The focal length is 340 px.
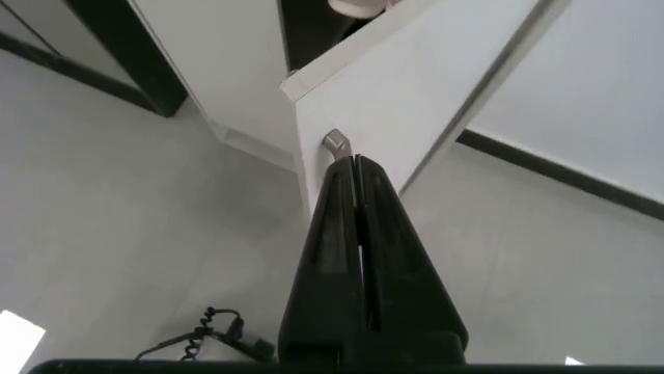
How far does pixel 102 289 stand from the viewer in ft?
3.230

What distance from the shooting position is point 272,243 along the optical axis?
1014 millimetres

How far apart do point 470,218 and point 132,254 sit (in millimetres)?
1029

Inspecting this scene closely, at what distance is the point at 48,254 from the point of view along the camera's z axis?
102.1cm

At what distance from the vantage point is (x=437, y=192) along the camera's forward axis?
1049 millimetres

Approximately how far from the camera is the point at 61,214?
3.453 ft

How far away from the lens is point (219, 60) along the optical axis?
646mm

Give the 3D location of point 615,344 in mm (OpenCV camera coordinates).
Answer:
(788, 432, 920)

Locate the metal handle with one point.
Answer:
(332, 140)

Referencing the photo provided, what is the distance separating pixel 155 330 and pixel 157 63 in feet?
2.457

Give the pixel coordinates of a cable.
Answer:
(208,327)

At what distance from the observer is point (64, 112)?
1145mm

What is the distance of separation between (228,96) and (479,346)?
926mm

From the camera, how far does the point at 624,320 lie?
0.936m

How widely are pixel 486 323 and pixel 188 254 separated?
88.4cm

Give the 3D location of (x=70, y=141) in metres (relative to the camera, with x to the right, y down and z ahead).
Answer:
(-0.864, -0.152, 1.117)
